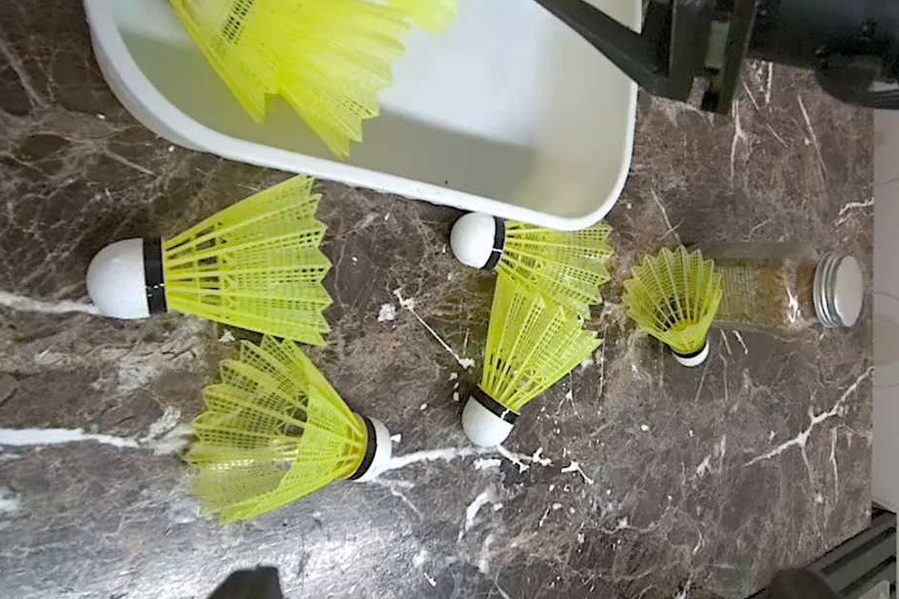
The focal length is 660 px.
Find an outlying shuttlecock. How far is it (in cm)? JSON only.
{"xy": [278, 436], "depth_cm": 27.7}
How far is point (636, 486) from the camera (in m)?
0.45
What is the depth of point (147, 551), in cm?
25.0
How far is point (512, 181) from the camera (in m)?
0.36
